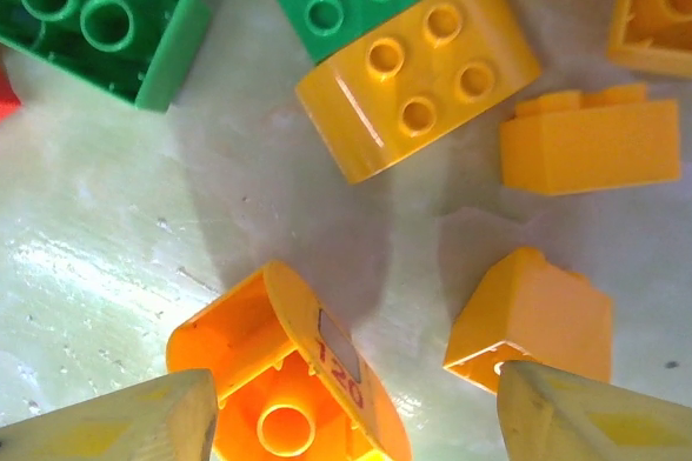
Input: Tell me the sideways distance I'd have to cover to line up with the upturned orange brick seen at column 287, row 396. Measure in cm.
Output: left: 1.6 centimetres
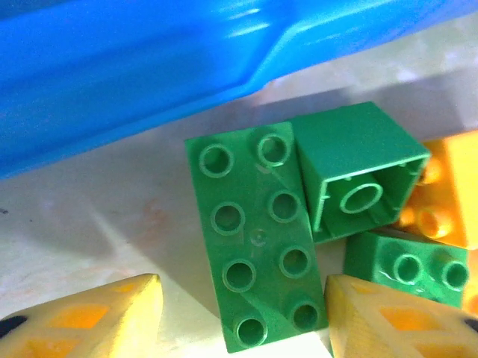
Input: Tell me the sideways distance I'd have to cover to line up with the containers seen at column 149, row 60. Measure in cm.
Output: left: 1.5 centimetres
